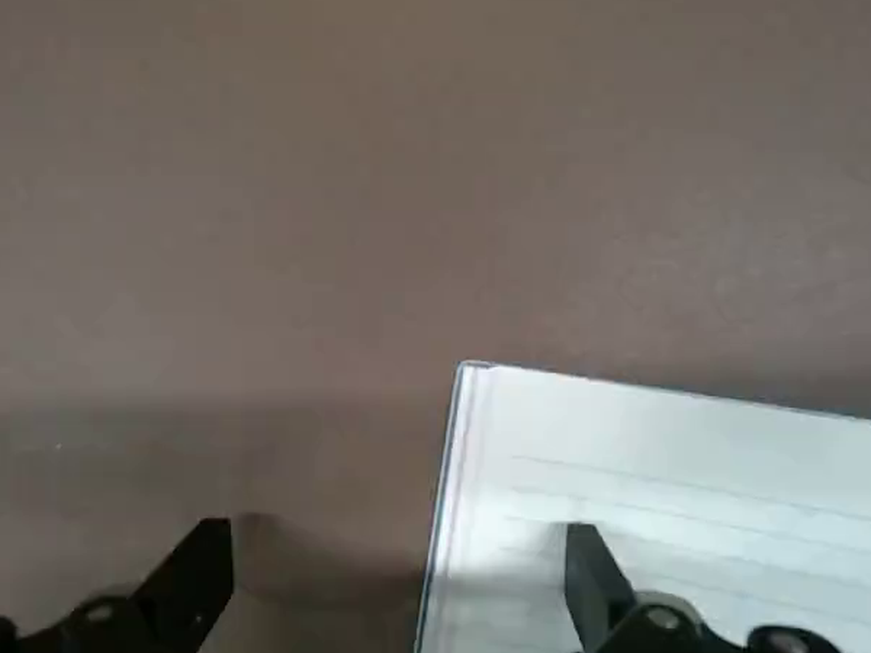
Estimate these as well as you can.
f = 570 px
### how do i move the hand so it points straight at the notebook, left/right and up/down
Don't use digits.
Right: nine centimetres / up: one centimetre

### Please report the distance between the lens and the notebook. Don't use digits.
Fourteen centimetres

